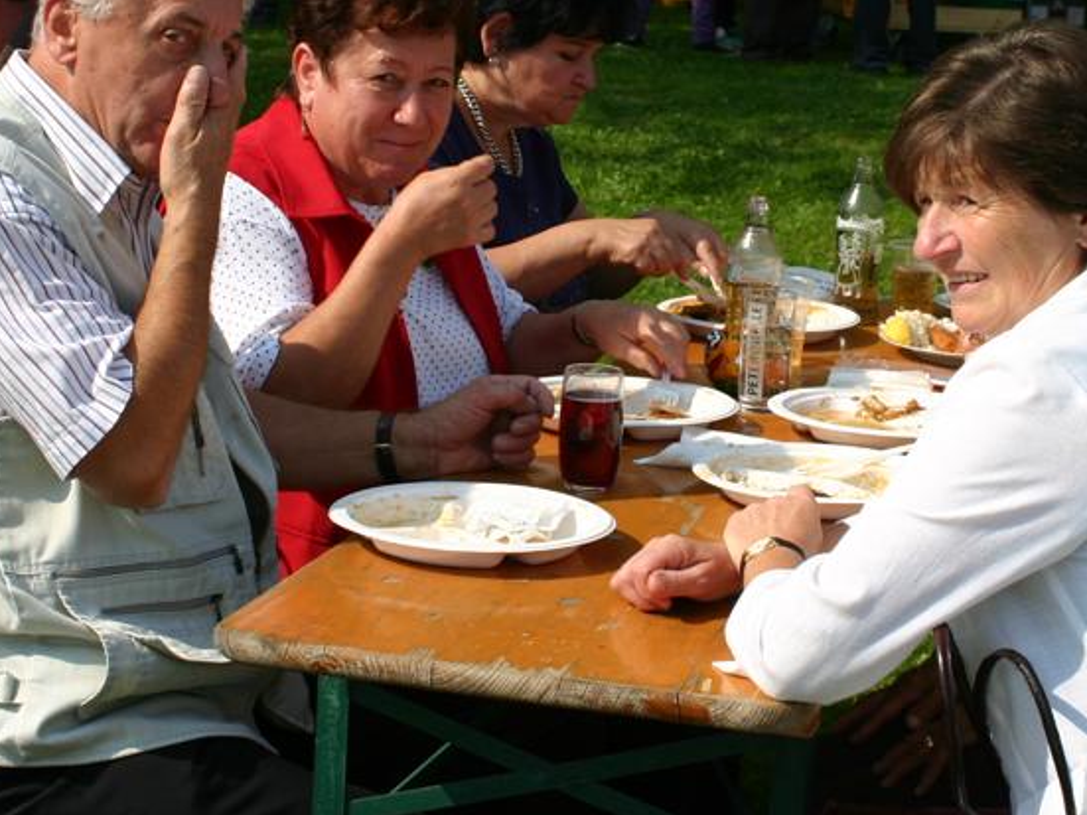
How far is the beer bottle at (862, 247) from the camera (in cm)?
443.4
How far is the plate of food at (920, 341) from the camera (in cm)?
407.8
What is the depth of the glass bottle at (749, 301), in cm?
370.5
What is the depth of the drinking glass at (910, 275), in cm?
433.2
